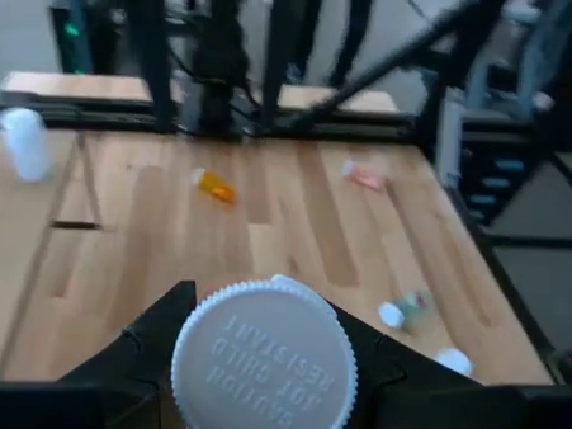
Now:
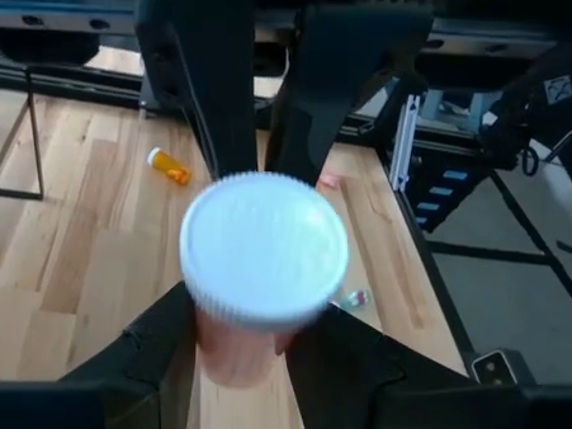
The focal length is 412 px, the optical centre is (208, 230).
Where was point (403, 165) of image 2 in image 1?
[451, 160]
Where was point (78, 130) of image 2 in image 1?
[125, 159]
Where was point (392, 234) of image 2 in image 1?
[446, 231]
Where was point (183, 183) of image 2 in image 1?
[227, 199]
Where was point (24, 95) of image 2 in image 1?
[74, 133]
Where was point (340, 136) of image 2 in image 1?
[378, 137]
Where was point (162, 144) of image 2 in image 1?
[205, 164]
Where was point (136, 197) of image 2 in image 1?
[185, 218]
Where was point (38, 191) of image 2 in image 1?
[94, 220]
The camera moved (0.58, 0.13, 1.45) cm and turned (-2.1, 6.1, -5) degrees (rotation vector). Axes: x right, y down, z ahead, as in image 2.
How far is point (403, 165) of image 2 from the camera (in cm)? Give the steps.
In image 1: (451, 160)
Lens distortion: small
Corrected for the turn = (451, 160) rotated by (2.1, -6.1, 5) degrees = (402, 167)
Disparity in y = 167 - 165 = 2 px, too small to triangulate
Depth ~ 67.1 cm
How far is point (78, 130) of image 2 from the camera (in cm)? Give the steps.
In image 1: (125, 159)
Lens distortion: small
Corrected for the turn = (125, 159) rotated by (2.1, -6.1, 5) degrees = (85, 132)
Disparity in x = 85 - 78 = 7 px, too small to triangulate
Depth ~ 61.5 cm
